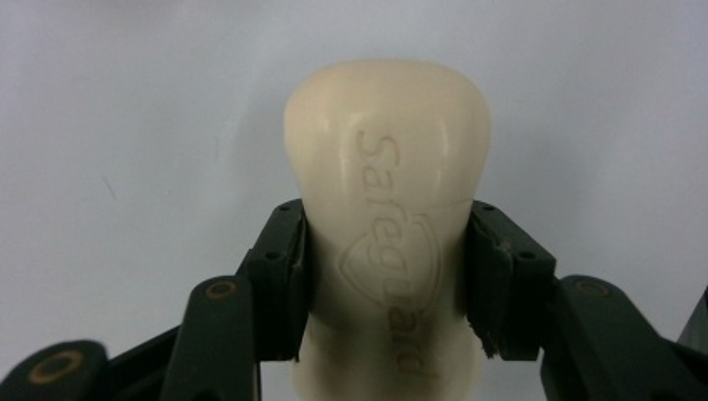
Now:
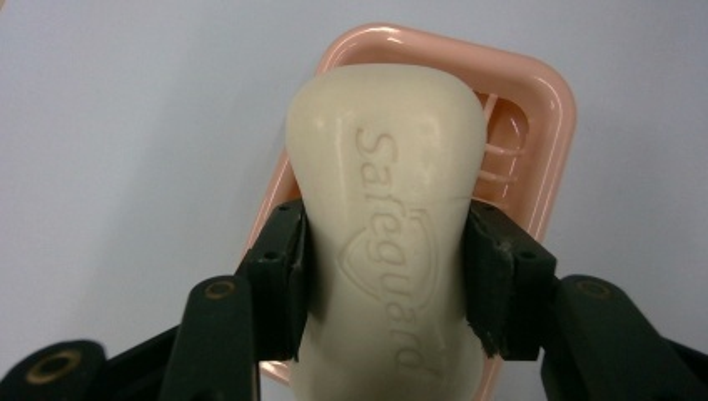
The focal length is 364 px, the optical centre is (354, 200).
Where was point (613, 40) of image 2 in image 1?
out of view
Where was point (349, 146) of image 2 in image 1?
moved
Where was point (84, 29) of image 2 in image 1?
out of view
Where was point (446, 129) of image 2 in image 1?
moved
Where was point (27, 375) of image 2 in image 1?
on the gripper
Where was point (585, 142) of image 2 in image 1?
out of view
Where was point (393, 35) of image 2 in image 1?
out of view
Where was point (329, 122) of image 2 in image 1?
moved
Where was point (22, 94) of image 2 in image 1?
out of view
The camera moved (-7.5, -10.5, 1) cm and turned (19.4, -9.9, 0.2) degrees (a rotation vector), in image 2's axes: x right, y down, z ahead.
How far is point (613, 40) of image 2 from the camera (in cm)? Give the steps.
Match in image 1: out of view, so can't triangulate
Depth ≈ 14.6 cm
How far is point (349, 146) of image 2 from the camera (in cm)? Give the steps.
Match in image 1: it moved, so can't triangulate
Depth ≈ 7.1 cm
